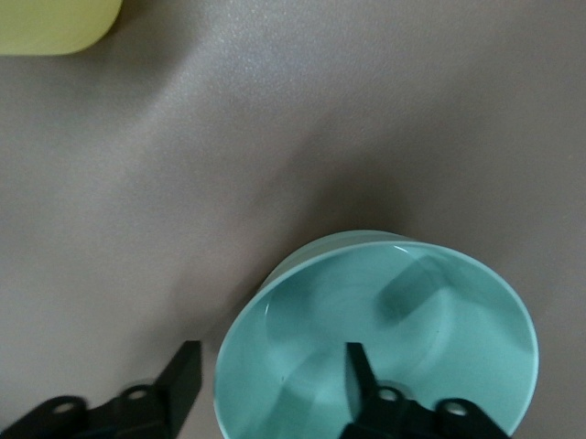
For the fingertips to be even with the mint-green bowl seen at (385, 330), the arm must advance 0.4in.
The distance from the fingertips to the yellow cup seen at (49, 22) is 5.7in.
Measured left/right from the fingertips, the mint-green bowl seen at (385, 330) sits 2.1in right.
